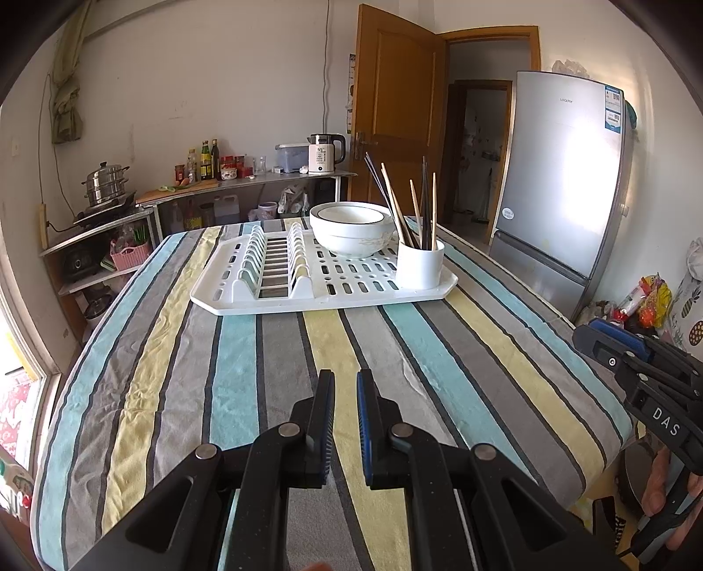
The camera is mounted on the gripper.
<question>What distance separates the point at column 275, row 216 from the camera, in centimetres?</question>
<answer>About 164.8 centimetres</answer>
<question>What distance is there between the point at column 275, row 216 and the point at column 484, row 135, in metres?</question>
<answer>About 3.373 metres</answer>
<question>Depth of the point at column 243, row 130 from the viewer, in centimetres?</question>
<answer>About 134.9 centimetres</answer>
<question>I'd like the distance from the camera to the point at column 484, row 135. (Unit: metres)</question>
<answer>About 2.964 metres</answer>
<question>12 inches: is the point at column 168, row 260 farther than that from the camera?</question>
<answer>Yep</answer>
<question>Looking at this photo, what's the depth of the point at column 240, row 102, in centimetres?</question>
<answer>About 123.4 centimetres</answer>
